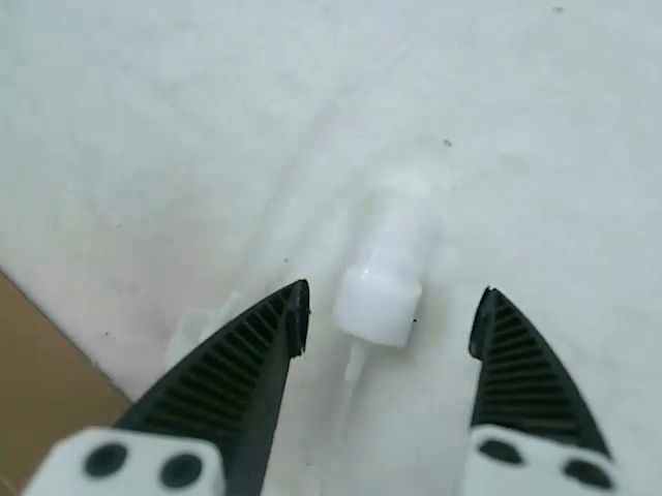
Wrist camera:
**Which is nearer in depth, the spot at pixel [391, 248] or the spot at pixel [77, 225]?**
the spot at pixel [391, 248]

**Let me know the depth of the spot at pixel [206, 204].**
16.4 cm

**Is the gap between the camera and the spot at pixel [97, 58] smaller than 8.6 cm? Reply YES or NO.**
NO

